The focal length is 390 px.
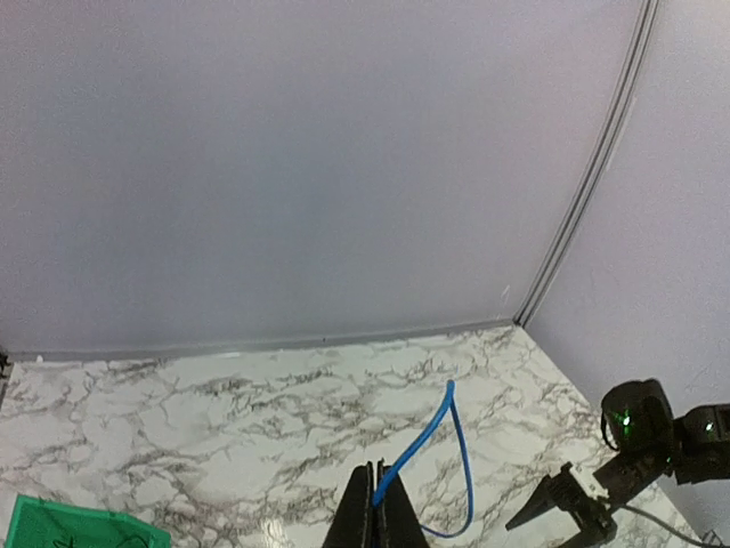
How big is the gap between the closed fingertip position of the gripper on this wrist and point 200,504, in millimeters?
441

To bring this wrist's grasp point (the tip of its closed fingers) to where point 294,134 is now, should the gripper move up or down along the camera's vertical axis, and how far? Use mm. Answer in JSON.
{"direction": "up", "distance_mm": 254}

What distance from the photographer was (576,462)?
23.01 inches

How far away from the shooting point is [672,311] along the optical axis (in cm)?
61.4

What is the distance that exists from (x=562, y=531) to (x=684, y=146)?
0.743 metres

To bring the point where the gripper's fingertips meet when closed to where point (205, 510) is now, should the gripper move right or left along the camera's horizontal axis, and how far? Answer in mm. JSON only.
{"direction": "left", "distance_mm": 210}

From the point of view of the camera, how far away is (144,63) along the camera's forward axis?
0.355m

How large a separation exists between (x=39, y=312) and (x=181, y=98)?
0.414 metres

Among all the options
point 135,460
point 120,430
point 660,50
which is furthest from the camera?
point 660,50

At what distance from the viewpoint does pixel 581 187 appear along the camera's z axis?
0.788 meters

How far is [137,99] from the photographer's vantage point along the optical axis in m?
0.377

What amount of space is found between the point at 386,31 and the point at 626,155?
59.9 cm

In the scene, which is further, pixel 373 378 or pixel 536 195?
pixel 536 195

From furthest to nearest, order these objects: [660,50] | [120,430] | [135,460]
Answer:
[660,50] > [120,430] > [135,460]

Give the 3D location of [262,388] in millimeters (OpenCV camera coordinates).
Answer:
(-177, 173, 592)

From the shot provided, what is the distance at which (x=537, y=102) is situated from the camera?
0.610 metres

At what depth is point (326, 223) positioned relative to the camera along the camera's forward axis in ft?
1.952

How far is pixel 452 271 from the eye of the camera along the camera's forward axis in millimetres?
774

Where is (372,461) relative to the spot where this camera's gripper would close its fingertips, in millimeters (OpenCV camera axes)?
(-1, 211, 431)

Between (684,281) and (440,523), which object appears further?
(684,281)

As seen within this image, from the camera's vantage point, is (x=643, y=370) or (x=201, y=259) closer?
(x=201, y=259)

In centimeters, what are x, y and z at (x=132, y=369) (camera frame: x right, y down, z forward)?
(-39.4, 14.4, 54.0)

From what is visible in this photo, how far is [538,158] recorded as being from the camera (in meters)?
0.689

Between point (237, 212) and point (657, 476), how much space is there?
631mm

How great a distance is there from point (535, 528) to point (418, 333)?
0.460 meters

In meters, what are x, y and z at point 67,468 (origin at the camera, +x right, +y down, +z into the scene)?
(-0.409, 0.251, 0.363)

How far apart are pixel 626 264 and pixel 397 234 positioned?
51.6 centimetres
